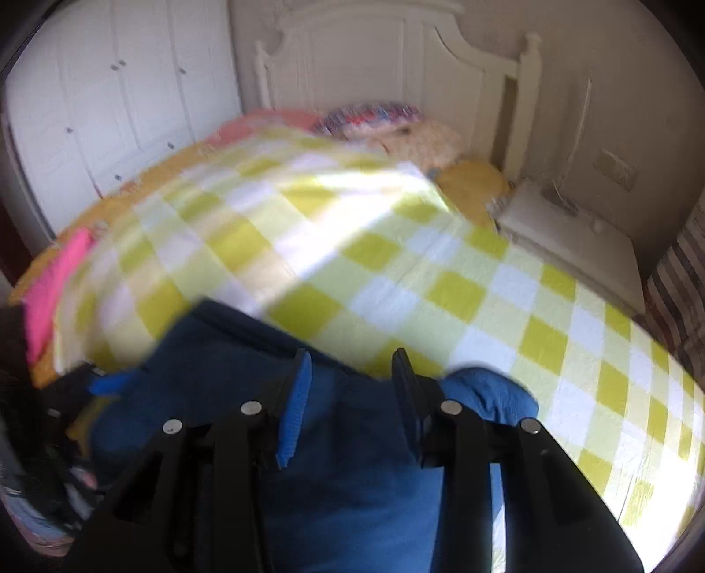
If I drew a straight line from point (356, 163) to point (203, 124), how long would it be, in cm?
179.2
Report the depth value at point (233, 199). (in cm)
31.7
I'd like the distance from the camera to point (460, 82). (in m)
0.712
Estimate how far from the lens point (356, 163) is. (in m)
0.385
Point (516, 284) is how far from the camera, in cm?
28.5
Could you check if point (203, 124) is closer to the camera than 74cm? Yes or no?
No.
